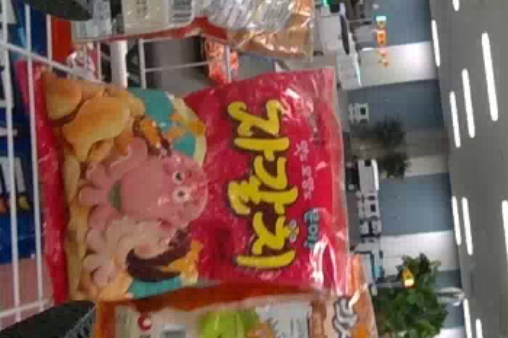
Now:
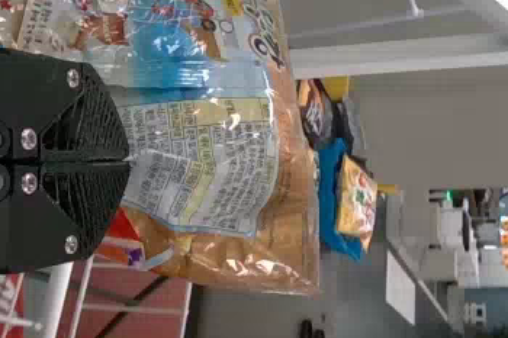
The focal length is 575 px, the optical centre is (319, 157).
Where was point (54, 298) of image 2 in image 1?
[119, 67]
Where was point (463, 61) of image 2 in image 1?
out of view
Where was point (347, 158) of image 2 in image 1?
out of view
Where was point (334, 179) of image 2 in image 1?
out of view
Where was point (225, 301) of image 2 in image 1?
hidden
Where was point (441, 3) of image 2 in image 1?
out of view
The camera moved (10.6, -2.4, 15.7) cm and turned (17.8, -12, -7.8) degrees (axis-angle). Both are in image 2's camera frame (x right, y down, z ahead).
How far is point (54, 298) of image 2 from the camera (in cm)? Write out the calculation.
In image 1: (119, 67)
Lens distortion: small
Corrected for the turn = (119, 67) rotated by (-17.8, 12, 7.8) degrees = (249, 230)
Shift in x = 249 - 54 = 195 px
Pixels from centre = 249 - 319 = -70 px
Depth = (focal length * move right - pixels from centre * move ahead) / shift = (575 * 10.6 - (-70) * 15.7) / 195 = (6095 - (-1099)) / 195 = 7194 / 195 = 36.9 cm
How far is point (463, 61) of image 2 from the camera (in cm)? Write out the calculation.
In image 1: out of view, so can't triangulate
Estimated depth ≈ 35.0 cm
